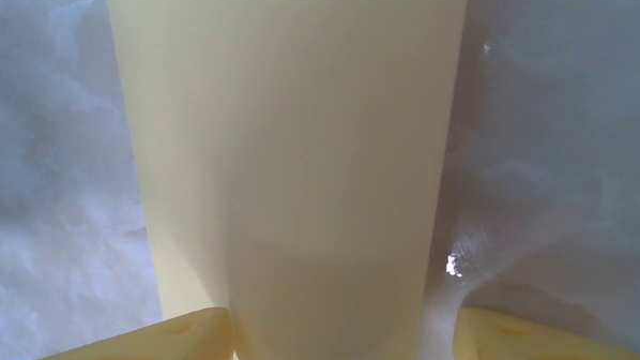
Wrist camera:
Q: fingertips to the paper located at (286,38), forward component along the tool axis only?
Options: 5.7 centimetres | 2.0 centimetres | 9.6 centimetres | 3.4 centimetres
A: 2.0 centimetres
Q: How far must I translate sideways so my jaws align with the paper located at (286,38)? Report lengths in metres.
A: 0.012 metres left.
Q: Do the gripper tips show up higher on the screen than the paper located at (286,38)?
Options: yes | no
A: no
